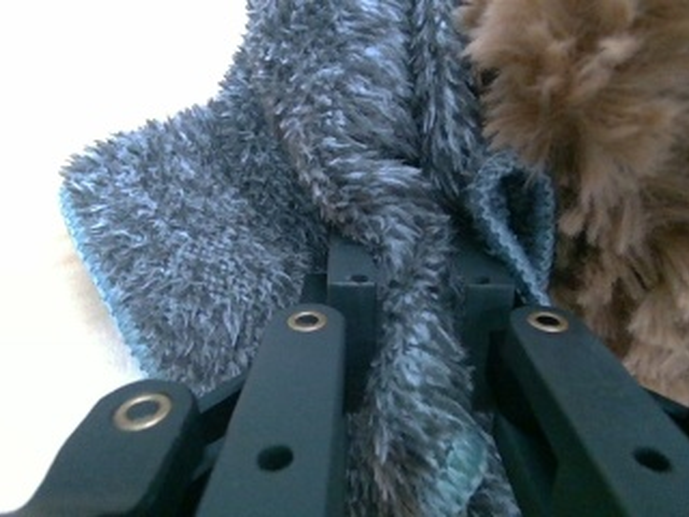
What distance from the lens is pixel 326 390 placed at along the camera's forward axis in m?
0.062

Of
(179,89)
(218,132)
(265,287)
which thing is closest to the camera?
(265,287)

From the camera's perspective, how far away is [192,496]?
61 mm

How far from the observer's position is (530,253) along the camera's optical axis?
3.63 inches

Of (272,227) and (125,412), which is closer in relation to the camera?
(125,412)

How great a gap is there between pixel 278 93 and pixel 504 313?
76 millimetres

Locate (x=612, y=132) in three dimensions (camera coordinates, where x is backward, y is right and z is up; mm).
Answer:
(-79, 47, 22)

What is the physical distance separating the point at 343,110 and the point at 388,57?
0.016m

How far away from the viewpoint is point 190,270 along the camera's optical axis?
12.5cm

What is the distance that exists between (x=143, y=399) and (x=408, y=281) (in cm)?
5.0

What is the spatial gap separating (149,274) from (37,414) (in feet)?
0.168

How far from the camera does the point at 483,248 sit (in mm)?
93

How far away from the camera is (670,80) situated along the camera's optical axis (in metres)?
0.075

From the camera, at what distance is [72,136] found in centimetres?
17.6

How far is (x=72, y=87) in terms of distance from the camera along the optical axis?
0.612 ft

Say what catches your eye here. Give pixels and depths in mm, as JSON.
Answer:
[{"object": "grey-blue fuzzy cloth", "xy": [237, 205], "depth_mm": 137}]

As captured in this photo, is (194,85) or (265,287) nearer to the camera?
(265,287)

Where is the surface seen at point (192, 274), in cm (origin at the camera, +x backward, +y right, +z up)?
(-12.5, -4.0, -0.4)
